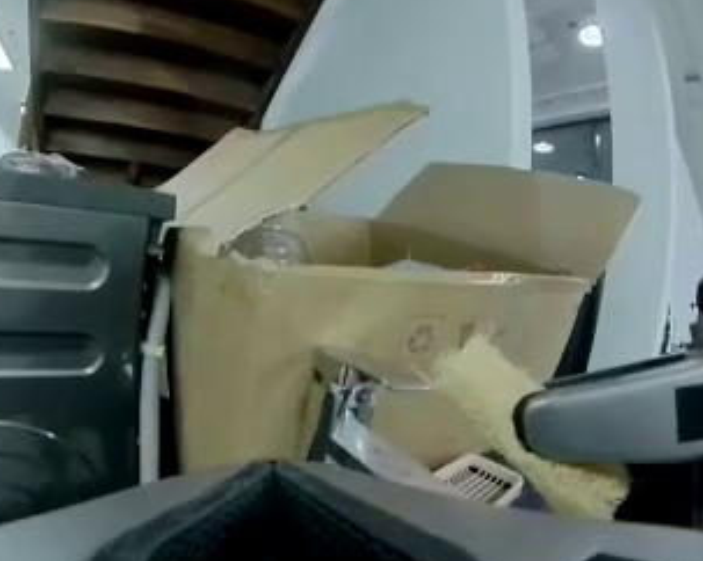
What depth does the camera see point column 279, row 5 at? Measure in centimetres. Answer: Point column 279, row 5 sits 130.5 cm from the camera.
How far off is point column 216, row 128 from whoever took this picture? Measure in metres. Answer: The z-distance from the camera to point column 216, row 128 is 1.815 m.
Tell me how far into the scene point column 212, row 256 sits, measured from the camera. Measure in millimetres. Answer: The range from the camera to point column 212, row 256 is 271 mm.
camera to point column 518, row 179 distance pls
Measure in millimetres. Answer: Looking through the camera, point column 518, row 179 is about 750 mm away.
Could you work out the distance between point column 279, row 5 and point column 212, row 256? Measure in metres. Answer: distance from point column 279, row 5 to point column 212, row 256 is roughly 1.590 m
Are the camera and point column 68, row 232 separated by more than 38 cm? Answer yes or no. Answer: no
